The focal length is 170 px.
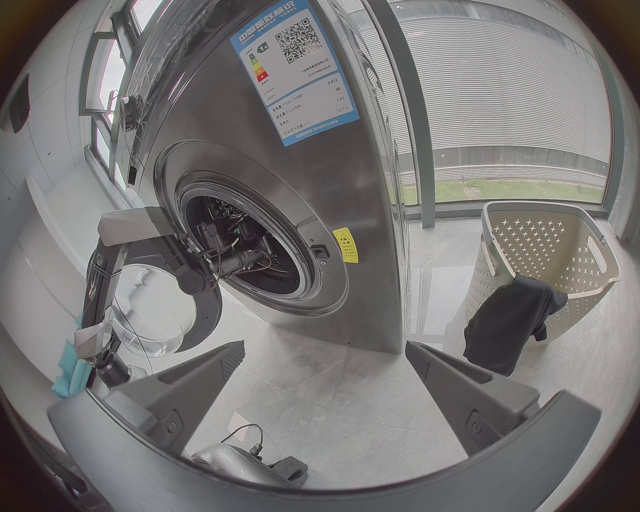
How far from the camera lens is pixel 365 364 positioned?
1.624 ft

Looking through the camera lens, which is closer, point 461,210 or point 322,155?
point 322,155

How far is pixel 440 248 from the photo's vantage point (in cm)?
69.0

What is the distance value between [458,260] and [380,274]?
63.8 cm

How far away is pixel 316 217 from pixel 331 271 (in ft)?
0.331

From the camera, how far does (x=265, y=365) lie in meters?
0.615

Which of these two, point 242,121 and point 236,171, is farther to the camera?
point 236,171

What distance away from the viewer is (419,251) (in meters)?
0.730

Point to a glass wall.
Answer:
[520, 101]

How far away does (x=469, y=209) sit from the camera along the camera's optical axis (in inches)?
28.18

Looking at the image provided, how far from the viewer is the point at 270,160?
147 mm

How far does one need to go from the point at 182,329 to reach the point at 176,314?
5.7 centimetres

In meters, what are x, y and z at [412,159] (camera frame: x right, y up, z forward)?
(0.440, 0.462, 0.702)

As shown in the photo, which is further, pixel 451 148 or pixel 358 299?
pixel 451 148

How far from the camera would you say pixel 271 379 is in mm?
564

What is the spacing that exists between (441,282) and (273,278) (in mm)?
611

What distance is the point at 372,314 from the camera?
30.8 centimetres

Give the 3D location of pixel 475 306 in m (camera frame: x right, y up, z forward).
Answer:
(0.437, -0.143, 0.376)
